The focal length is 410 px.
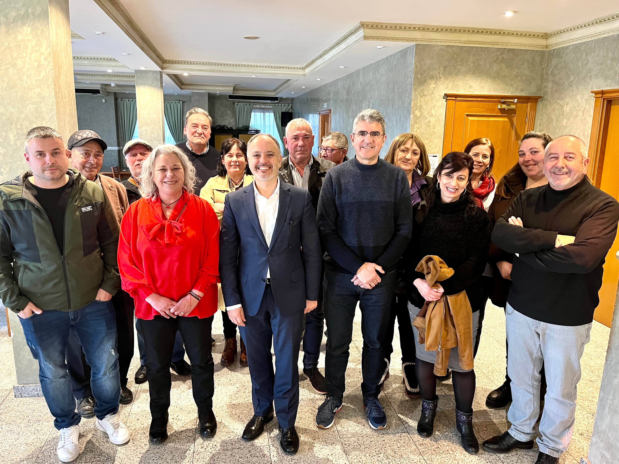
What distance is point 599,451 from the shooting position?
75.0 inches

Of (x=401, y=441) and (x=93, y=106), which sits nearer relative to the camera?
(x=401, y=441)

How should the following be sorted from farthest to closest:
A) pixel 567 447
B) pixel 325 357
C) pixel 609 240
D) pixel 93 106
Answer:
pixel 93 106, pixel 325 357, pixel 567 447, pixel 609 240

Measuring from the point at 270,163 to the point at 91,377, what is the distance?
153 cm

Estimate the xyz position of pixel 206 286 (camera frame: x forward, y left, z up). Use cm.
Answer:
(212, 53, -28)

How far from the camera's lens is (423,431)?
7.71 feet

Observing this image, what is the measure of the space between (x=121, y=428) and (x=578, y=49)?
591cm

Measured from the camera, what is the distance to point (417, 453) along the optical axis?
222cm

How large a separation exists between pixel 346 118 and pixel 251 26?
328 centimetres

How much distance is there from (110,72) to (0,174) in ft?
26.0

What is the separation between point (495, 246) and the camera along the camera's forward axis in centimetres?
242

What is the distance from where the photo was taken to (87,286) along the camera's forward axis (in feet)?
6.82

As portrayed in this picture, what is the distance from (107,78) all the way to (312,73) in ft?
18.4

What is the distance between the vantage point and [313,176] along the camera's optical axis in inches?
111

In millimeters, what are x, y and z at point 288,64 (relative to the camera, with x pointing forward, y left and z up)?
(8242, 417, 3361)

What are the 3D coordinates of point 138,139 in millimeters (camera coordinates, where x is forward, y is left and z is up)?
(2865, 1189, 643)

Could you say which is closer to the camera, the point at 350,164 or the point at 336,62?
the point at 350,164

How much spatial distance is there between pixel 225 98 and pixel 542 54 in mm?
10377

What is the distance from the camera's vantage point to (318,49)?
6.70 metres

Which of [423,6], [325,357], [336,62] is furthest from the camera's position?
[336,62]

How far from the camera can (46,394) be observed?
2107mm

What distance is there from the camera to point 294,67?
27.7 feet

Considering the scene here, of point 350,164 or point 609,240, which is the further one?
point 350,164
